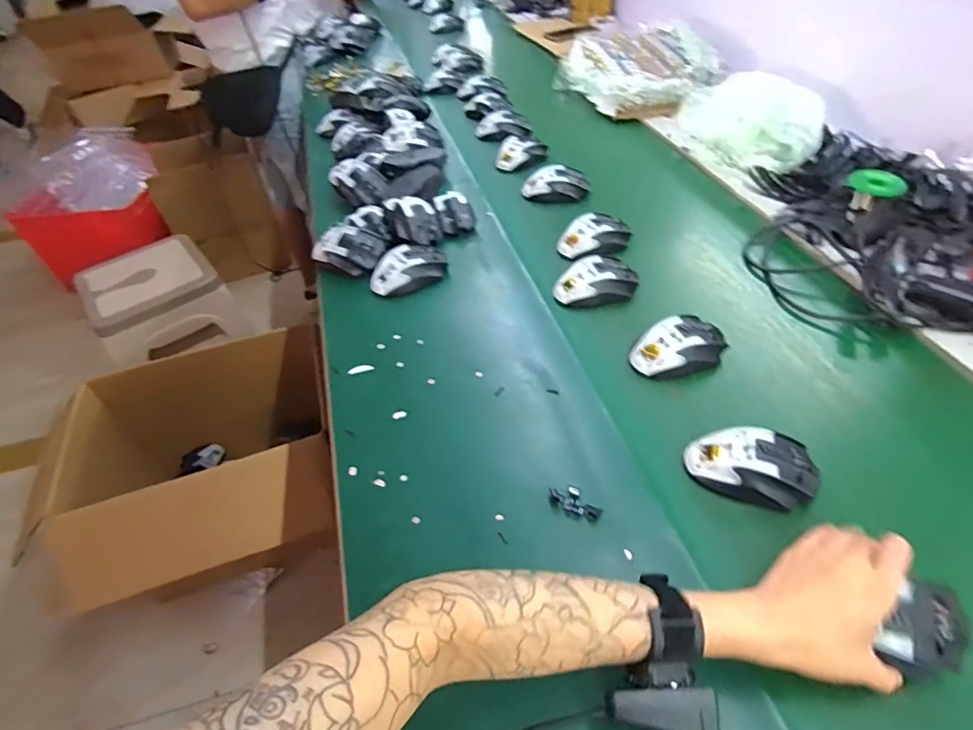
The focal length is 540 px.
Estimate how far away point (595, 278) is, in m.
0.721
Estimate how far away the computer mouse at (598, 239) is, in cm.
82.1
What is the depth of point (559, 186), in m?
0.925
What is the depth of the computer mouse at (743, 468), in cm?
52.3
